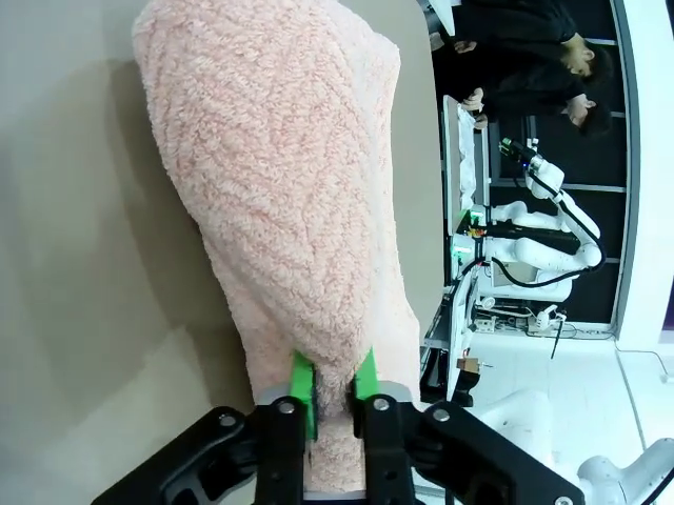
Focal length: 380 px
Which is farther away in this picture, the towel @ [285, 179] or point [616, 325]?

point [616, 325]

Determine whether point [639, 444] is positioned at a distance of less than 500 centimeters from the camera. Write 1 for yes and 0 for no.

1

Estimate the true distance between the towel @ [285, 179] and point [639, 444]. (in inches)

150.2

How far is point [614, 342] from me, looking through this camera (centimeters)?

351.4

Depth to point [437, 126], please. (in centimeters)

69.2

